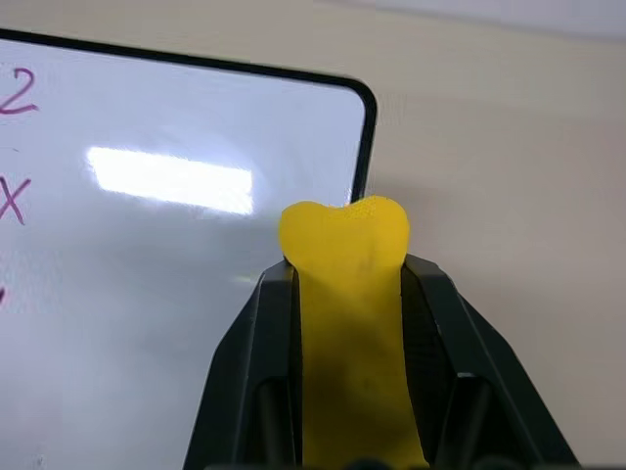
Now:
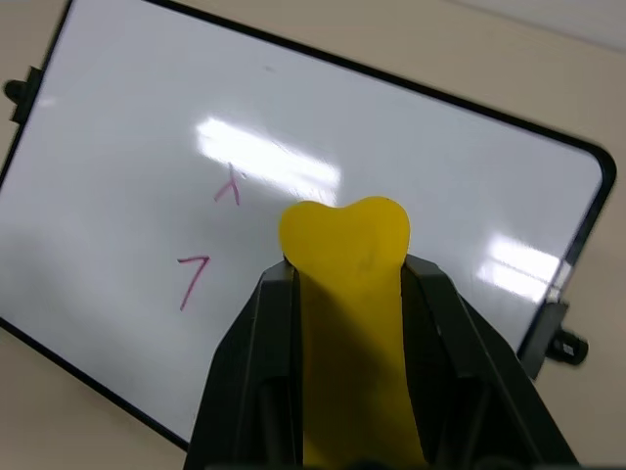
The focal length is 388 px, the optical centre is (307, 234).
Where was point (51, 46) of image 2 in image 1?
out of view
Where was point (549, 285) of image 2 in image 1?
hidden
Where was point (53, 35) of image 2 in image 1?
out of view
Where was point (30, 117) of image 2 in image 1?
out of view
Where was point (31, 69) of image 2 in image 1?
out of view
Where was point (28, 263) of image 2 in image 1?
out of view
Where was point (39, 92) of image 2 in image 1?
out of view
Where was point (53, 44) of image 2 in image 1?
out of view
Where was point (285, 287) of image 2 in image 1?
on the gripper
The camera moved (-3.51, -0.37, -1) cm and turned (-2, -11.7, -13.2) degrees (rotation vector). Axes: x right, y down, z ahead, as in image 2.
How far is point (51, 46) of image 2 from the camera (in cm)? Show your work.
In image 1: out of view, so can't triangulate
Depth: about 21.5 cm
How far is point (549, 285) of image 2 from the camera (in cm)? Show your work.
In image 1: hidden, so can't triangulate
Depth: about 14.2 cm
